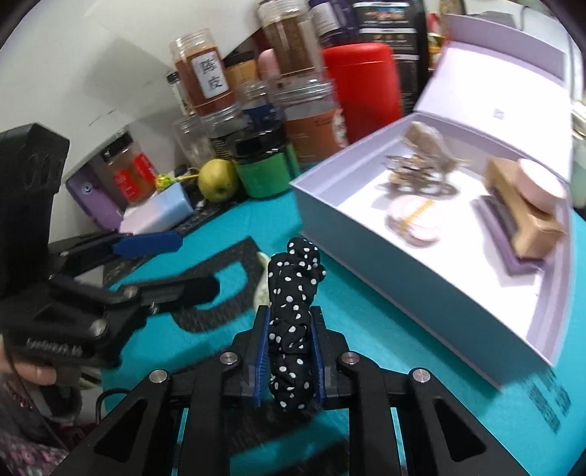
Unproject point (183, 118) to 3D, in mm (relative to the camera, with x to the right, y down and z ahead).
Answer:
(-171, -193, 307)

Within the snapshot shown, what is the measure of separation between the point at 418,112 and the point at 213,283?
30.9 cm

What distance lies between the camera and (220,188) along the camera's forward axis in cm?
27.5

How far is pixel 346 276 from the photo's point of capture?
0.590 feet

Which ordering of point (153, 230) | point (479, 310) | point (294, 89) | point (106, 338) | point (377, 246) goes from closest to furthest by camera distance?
1. point (106, 338)
2. point (479, 310)
3. point (377, 246)
4. point (294, 89)
5. point (153, 230)

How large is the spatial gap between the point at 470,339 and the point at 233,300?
18.0 cm

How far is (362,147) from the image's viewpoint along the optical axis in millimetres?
214

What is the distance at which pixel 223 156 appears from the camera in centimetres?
30.1

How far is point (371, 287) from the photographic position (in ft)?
0.549

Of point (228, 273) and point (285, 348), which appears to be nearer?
point (285, 348)

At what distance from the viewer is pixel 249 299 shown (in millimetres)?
186

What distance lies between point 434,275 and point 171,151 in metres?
0.420

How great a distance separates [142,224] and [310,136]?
243 mm

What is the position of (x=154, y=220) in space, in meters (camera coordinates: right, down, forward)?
(-0.181, -0.025, 0.269)

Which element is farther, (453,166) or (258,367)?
(453,166)

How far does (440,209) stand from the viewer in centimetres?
20.1

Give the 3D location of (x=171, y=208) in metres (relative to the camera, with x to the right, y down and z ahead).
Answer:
(-0.159, -0.041, 0.276)

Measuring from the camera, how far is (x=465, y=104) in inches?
7.93

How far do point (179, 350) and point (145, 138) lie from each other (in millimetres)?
343

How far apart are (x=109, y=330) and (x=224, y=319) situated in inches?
4.77

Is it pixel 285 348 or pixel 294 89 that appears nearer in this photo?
pixel 285 348

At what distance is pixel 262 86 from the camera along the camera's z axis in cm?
26.5

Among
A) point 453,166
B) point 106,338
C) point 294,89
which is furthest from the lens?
point 294,89
